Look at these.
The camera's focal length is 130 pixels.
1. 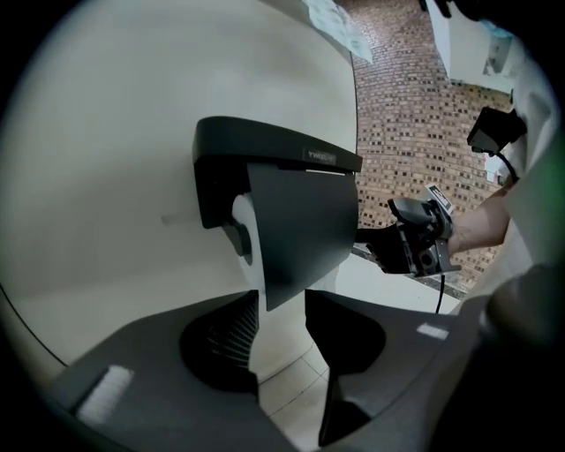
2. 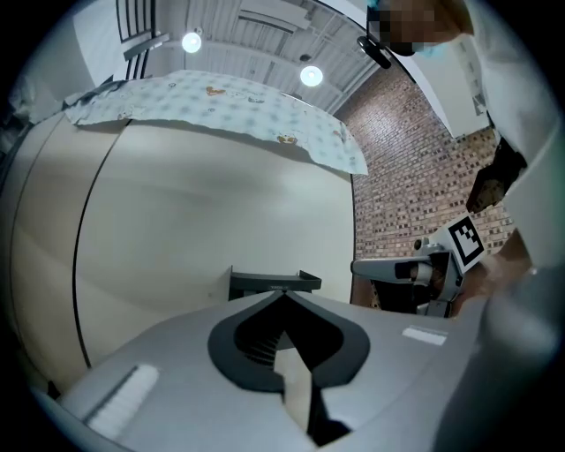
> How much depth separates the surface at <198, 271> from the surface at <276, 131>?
12.5 centimetres.
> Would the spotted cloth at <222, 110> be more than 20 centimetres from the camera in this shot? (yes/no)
Yes.
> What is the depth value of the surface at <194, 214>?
28.1 centimetres.
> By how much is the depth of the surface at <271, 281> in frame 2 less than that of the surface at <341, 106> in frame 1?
3.3 centimetres.
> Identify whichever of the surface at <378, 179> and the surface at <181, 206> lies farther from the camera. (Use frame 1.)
The surface at <378, 179>.
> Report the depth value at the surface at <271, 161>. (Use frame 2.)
38.2 centimetres.
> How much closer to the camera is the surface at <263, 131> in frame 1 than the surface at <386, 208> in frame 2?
162.9 centimetres.
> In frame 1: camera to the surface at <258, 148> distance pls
7.9 centimetres.
